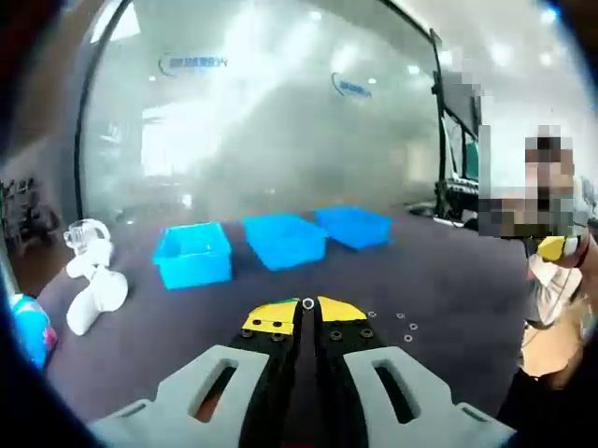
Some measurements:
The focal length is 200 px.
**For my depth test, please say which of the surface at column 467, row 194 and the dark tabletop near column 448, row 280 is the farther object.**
The surface at column 467, row 194.

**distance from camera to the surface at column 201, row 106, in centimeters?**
~46.7 centimeters.

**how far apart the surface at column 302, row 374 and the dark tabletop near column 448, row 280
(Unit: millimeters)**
~269 millimeters.

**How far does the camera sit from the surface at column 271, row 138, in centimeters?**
~60.5 centimeters.

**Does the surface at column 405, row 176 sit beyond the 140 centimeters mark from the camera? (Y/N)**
N.

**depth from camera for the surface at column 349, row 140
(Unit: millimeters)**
~767 millimeters.

